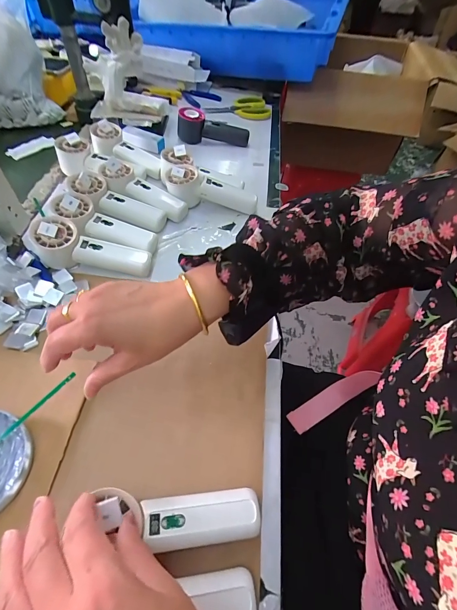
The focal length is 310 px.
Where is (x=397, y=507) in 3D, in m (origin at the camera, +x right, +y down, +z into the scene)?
(0.114, 0.137, 0.209)

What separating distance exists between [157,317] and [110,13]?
2.040ft

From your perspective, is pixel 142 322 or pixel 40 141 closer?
pixel 142 322

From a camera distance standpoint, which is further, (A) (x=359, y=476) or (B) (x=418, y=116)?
(B) (x=418, y=116)

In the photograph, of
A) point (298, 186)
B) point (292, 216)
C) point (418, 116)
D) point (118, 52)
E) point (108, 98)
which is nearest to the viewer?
point (292, 216)

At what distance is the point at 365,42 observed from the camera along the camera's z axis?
98.6 cm

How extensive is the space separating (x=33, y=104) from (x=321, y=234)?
2.392 ft

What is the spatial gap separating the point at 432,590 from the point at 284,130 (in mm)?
1002

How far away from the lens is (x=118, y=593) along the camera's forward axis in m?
0.160

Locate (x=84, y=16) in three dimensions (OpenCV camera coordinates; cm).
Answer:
(-27.3, -54.6, 58.7)

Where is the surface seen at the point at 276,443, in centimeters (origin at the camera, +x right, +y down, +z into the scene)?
(5.2, 15.1, 33.8)

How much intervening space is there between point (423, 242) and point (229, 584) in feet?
1.059

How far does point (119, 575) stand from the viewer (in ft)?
0.551

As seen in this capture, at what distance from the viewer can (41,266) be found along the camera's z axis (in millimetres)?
440

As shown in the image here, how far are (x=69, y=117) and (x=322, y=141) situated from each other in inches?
27.66

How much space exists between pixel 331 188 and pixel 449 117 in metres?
1.556

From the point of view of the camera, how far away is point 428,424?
224 millimetres

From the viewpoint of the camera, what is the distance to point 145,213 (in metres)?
0.511

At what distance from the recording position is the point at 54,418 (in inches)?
12.92

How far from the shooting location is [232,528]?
0.263 meters

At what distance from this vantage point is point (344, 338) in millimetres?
1270

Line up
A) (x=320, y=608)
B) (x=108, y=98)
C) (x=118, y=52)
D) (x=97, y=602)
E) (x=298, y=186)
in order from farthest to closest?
1. (x=298, y=186)
2. (x=108, y=98)
3. (x=118, y=52)
4. (x=320, y=608)
5. (x=97, y=602)
